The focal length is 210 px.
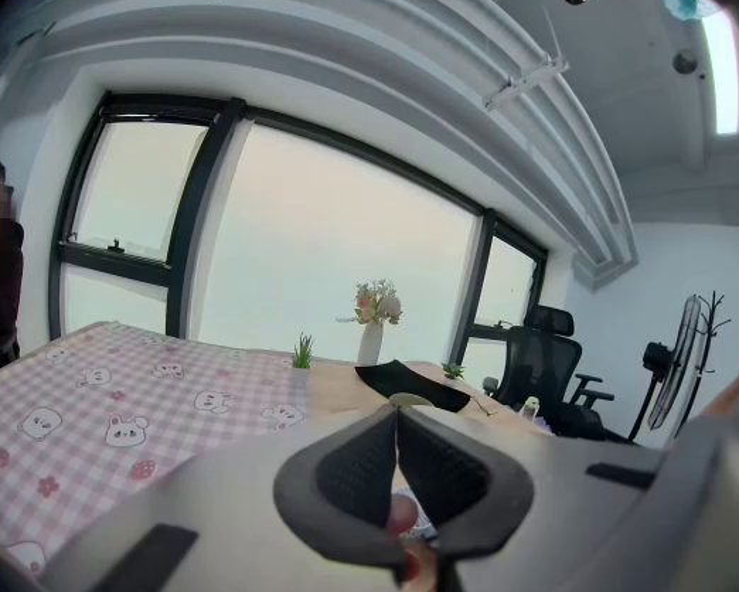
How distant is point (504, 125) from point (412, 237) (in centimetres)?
81.4

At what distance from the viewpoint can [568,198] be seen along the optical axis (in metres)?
1.090

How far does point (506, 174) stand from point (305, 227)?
119.6cm

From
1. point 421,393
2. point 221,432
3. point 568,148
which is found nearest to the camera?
point 221,432

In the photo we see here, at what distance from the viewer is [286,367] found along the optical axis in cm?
64.8

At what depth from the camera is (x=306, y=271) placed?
1103 millimetres

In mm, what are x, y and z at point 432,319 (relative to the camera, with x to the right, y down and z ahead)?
(423, 159, 1389)

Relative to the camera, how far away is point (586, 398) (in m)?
0.905

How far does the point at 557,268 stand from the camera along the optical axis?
1537 mm

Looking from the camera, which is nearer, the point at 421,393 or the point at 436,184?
the point at 421,393

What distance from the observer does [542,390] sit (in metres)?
1.050

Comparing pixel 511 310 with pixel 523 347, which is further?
pixel 511 310

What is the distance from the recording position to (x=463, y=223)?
137.6 centimetres

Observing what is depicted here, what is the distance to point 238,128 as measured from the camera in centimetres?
83.7

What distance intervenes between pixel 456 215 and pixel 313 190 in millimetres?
939

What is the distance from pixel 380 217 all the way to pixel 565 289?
1739 mm

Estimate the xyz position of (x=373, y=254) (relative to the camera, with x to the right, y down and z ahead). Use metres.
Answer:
(0.018, -0.237, 1.199)

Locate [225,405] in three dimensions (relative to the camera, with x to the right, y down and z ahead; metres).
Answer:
(-0.315, 0.232, 0.393)

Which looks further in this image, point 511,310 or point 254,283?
point 511,310

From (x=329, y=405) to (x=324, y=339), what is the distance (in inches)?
27.47

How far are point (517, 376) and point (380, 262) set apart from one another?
45.68 inches

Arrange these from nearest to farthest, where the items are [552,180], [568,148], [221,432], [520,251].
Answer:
1. [221,432]
2. [568,148]
3. [552,180]
4. [520,251]

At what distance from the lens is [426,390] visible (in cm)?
65.6
